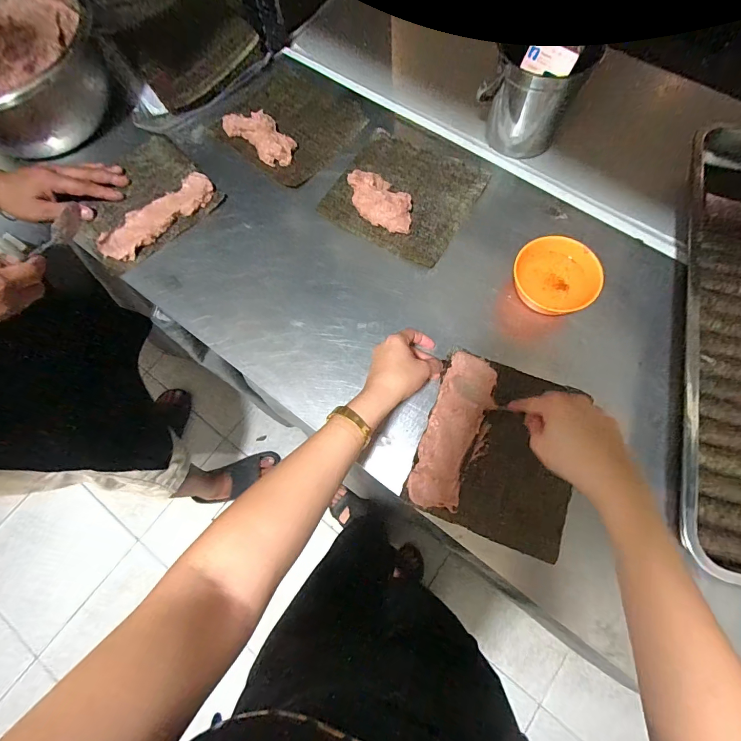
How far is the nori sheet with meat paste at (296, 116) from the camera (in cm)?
62.8
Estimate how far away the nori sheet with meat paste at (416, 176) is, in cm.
57.1
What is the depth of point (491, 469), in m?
0.449
